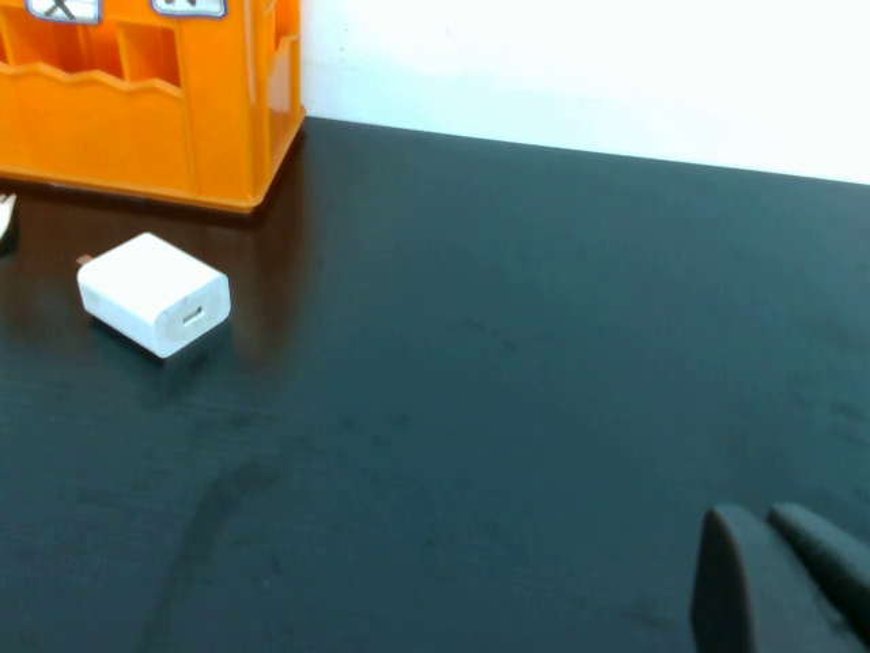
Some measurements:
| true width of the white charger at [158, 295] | 6.3 centimetres |
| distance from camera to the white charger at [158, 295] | 39.0 centimetres |
